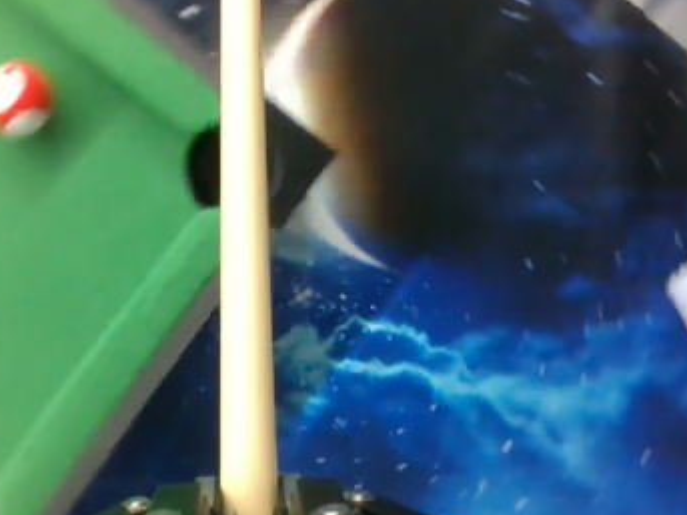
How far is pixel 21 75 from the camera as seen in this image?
0.309m

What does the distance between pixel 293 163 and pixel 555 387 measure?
0.188 m

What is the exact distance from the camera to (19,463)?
12.68 inches

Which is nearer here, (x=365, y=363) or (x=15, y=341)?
(x=15, y=341)

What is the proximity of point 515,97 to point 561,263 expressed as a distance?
8.3 centimetres

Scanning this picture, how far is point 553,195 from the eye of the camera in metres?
0.447

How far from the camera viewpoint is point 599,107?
453 mm

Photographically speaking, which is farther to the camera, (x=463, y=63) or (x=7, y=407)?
(x=463, y=63)

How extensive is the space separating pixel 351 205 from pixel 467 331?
0.082 metres

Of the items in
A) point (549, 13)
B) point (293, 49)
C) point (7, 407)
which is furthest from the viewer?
point (549, 13)

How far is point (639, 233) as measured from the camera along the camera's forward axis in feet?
1.504

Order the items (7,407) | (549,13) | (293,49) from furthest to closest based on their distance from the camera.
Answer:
(549,13), (293,49), (7,407)

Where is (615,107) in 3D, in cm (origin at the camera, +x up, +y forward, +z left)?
(7.3, 45.5, -13.2)

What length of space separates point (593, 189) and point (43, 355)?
272 mm

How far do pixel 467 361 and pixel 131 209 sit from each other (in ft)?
0.597

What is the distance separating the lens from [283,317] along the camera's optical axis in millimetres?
414

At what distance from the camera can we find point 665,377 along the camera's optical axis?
0.462 metres

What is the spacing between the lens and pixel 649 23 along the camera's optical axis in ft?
1.508

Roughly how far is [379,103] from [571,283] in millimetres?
128

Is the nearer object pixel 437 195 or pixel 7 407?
pixel 7 407

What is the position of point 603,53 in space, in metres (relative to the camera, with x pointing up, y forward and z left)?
(0.100, 0.454, -0.126)

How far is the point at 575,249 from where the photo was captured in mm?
450

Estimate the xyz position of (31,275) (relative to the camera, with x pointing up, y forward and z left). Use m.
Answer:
(-0.007, 0.333, 0.118)
